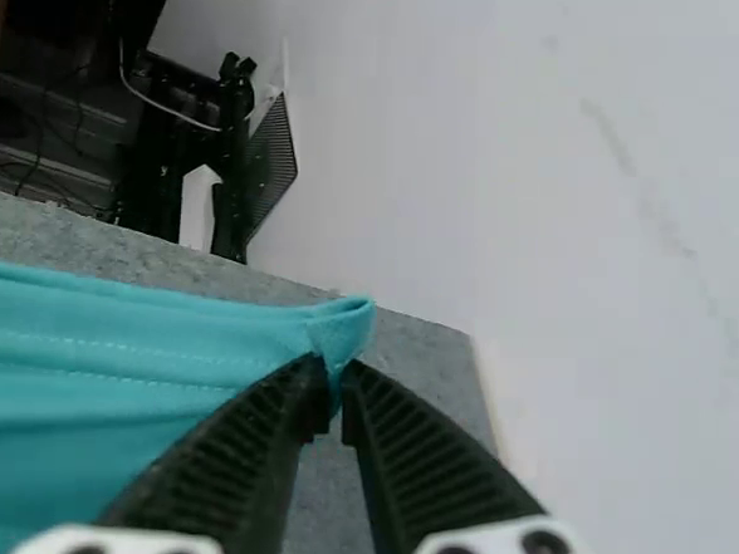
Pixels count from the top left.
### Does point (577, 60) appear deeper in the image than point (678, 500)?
yes

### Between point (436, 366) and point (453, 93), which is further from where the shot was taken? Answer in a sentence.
Comparing point (453, 93) with point (436, 366), the object at greater depth is point (453, 93).

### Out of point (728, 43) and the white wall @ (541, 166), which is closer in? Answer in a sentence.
Of point (728, 43) and the white wall @ (541, 166), nearest the camera position is point (728, 43).

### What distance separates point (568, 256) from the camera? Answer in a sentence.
The distance between the lens and point (568, 256) is 477mm.

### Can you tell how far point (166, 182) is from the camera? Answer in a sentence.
From where the picture was taken, point (166, 182) is about 1259mm away.

